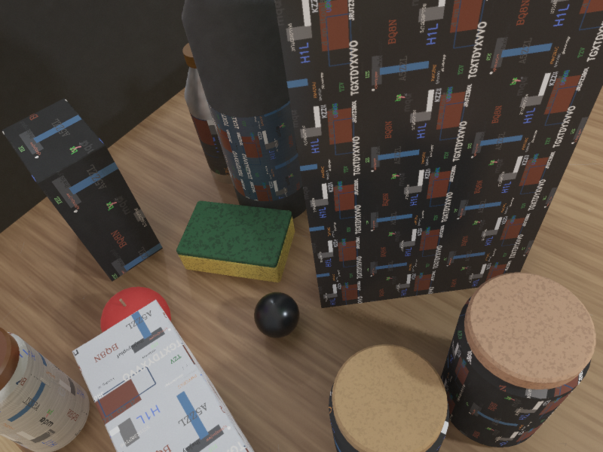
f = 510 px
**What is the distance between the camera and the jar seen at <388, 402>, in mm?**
344 mm

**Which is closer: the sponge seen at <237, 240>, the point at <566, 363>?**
The point at <566, 363>

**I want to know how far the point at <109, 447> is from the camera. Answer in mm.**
443 mm

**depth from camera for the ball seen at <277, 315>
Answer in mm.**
459 mm

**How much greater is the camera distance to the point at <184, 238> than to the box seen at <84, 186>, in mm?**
75 mm

